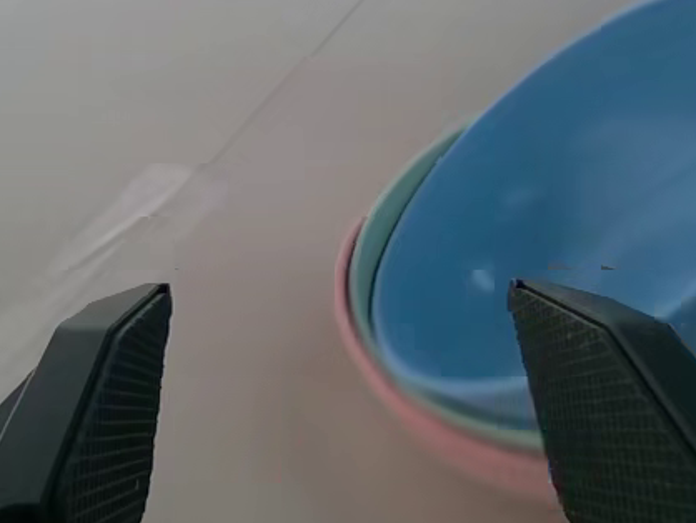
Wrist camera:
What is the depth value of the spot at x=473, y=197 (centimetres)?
24 cm or so.
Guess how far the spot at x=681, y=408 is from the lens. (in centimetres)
That's 7 cm.
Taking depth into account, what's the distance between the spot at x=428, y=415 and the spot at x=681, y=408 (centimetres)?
About 12 cm.
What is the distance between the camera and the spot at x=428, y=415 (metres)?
It's 0.18 m away.
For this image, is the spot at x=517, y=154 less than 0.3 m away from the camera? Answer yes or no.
yes
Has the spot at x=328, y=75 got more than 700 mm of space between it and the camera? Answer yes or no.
no
